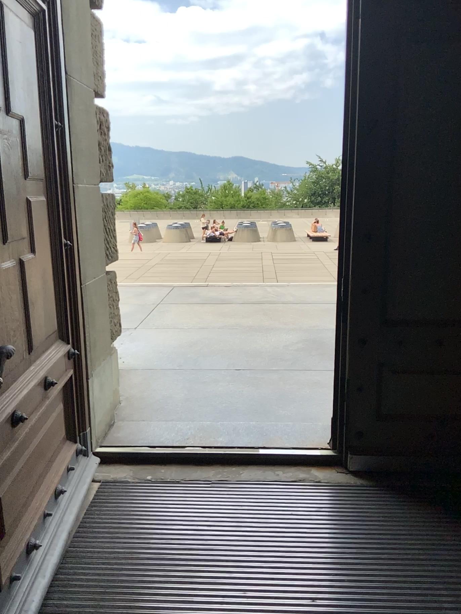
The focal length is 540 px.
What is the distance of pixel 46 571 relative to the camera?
1979 mm

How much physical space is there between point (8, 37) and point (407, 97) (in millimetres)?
1706

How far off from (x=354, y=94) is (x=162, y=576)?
2.22 meters

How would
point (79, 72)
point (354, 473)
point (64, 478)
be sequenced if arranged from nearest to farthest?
point (64, 478)
point (79, 72)
point (354, 473)

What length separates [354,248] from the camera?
2.63m

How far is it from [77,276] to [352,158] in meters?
1.44

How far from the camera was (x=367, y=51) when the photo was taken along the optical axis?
2.42 m

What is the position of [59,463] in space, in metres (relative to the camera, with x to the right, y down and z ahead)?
(-0.76, 0.69, 2.37)

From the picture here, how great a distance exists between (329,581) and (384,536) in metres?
0.40

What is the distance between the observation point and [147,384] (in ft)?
13.2

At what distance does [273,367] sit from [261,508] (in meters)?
1.97

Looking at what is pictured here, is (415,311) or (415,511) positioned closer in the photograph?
(415,511)

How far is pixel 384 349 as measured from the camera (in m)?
2.73

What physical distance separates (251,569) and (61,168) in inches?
73.8

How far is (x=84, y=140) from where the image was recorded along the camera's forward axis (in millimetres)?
2734

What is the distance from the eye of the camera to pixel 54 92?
2302mm

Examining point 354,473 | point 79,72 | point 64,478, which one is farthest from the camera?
point 354,473

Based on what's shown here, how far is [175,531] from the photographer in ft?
7.71

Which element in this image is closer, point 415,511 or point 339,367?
point 415,511

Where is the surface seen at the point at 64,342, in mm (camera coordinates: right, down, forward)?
(-763, 162, 2459)

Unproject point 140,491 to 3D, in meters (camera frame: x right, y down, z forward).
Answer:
(-0.45, 0.91, 2.65)

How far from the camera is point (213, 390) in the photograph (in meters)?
3.92
